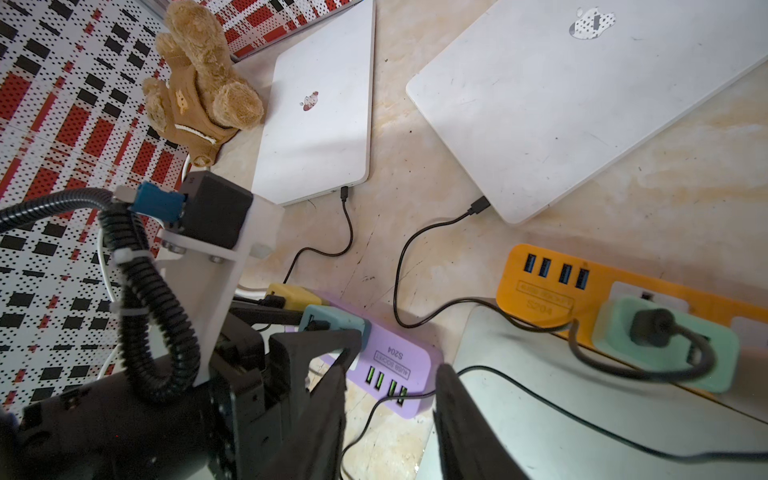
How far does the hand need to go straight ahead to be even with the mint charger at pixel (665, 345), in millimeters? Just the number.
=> 17
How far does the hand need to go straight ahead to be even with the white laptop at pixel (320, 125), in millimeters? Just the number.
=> 346
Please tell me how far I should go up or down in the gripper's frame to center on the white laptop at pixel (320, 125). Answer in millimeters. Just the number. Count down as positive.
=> -49
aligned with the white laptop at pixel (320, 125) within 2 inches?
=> no
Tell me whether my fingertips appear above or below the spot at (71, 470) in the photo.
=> above
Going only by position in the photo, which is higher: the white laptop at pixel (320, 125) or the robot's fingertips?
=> the white laptop at pixel (320, 125)
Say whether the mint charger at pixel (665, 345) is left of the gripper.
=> no
